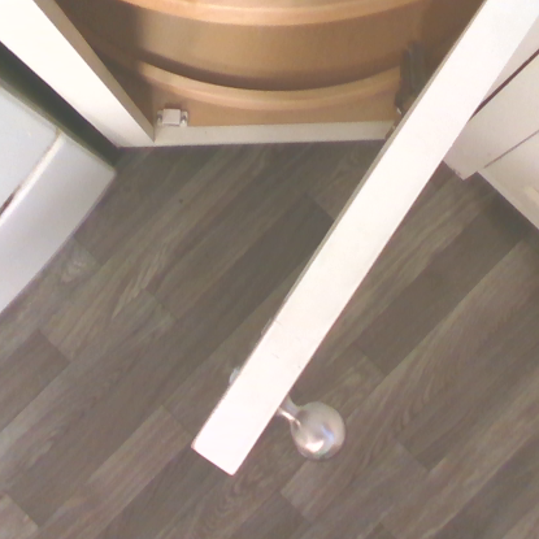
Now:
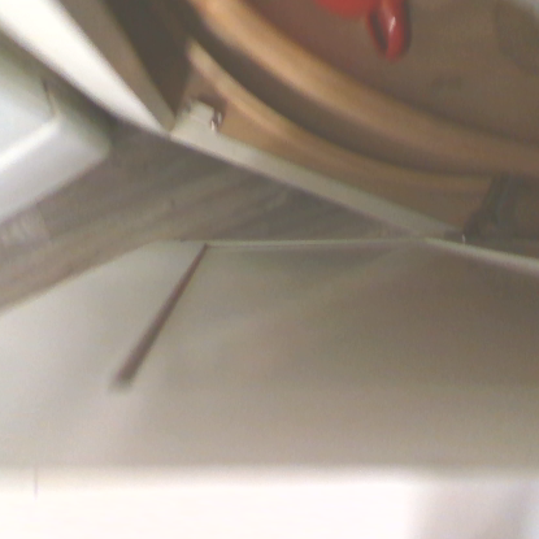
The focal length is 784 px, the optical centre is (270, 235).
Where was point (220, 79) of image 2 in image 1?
[172, 81]
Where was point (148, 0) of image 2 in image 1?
[97, 45]
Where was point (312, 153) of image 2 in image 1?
[264, 109]
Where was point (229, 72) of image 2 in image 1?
[176, 73]
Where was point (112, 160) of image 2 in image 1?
[122, 187]
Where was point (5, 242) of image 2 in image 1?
[68, 282]
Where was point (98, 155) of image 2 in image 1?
[108, 178]
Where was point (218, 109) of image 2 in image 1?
[183, 109]
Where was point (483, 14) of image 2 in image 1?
out of view
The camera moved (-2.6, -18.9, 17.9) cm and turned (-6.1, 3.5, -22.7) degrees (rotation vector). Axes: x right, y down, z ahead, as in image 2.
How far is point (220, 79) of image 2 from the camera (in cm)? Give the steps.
In image 1: (172, 81)
Lens distortion: small
Without the rotation = (172, 81) rotated by (6.1, -3.5, 22.7) degrees = (207, -44)
Shift in y = -44 - 79 = -123 px
Pixels from centre = -44 - 235 = -279 px
Depth = (focal length · move down - pixels from centre · move ahead) / shift = (784 · (-18.9) - (-279) · 17.9) / (-123) = (-14817.6 - (-4994.1)) / (-123) = -9823.5 / (-123) = 79.9 cm
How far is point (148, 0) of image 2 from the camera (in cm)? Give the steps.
In image 1: (97, 45)
Lens distortion: small
Without the rotation = (97, 45) rotated by (6.1, -3.5, 22.7) degrees = (148, -112)
Shift in y = -112 - 0 = -112 px
Pixels from centre = -112 - 235 = -347 px
Depth = (focal length · move down - pixels from centre · move ahead) / shift = (784 · (-18.9) - (-347) · 17.9) / (-112) = (-14817.6 - (-6211.3)) / (-112) = -8606.3 / (-112) = 76.8 cm
